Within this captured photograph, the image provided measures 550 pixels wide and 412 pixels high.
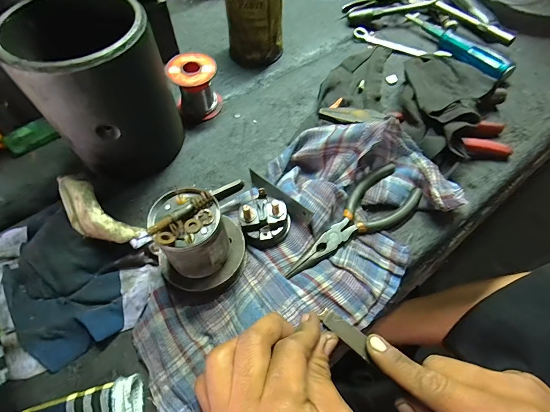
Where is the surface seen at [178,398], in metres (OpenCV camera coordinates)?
(-0.067, 0.135, 0.211)

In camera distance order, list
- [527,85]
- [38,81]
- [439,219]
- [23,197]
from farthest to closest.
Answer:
[527,85] → [23,197] → [439,219] → [38,81]

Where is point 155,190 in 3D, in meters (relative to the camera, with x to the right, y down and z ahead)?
(-0.124, -0.017, 0.315)

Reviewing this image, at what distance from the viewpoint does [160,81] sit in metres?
0.276

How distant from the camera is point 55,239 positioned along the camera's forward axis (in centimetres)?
25.6

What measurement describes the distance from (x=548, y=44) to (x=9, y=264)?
686 millimetres

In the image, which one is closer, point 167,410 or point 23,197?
point 167,410

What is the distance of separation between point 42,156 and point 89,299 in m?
0.185

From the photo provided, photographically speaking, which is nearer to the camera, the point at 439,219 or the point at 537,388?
the point at 537,388

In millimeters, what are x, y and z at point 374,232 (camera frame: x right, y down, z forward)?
(93, 24, 282)

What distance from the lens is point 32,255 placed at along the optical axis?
0.251m

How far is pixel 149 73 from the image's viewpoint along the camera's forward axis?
0.253 m

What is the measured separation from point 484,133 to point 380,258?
8.31 inches

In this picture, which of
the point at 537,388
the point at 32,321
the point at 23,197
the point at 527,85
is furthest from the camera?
the point at 527,85

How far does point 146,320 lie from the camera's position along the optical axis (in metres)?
0.237

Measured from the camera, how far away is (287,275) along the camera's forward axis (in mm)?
261

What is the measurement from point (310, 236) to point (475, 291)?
352mm

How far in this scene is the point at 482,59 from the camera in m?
0.390

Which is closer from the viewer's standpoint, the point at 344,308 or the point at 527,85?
the point at 344,308

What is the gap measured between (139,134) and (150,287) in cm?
13.9

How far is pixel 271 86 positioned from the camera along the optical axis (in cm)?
39.5

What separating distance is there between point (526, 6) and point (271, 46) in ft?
1.265

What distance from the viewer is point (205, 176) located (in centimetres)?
32.6
